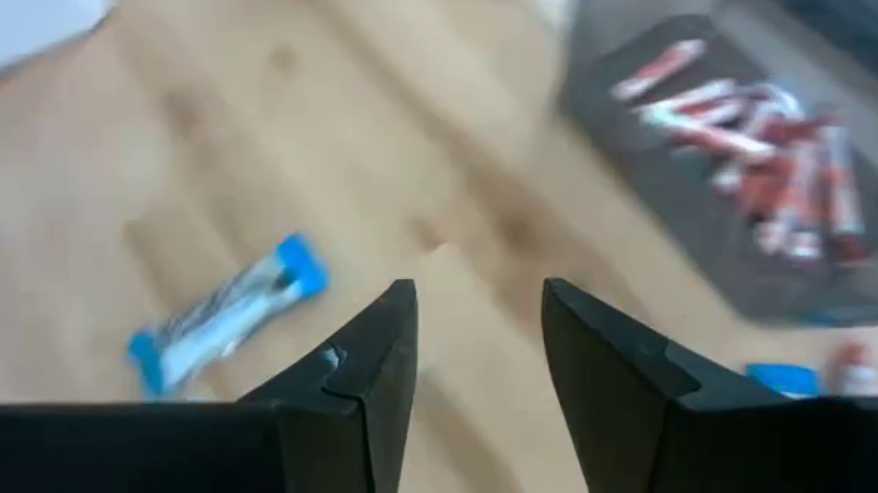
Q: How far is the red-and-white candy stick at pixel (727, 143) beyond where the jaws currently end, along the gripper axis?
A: 14.6 cm
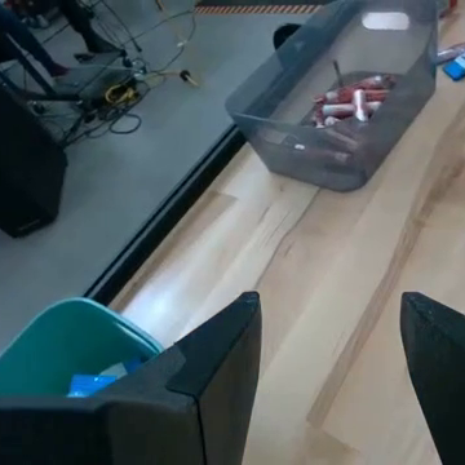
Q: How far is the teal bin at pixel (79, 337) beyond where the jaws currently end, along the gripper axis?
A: 16.5 cm
